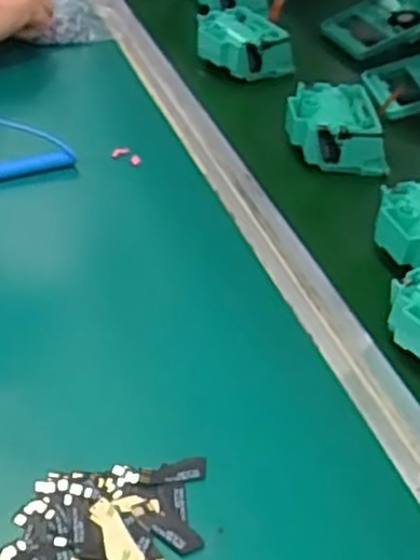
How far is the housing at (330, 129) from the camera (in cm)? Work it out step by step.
Edge pixels: (285, 129), (383, 129)
True span: about 8.1 cm
Apparent span = 383 - 285 = 98 px
Focal length: about 740 px
Distance = focal length * true span / apparent span = 740 * 8.1 / 98 = 61.2 cm
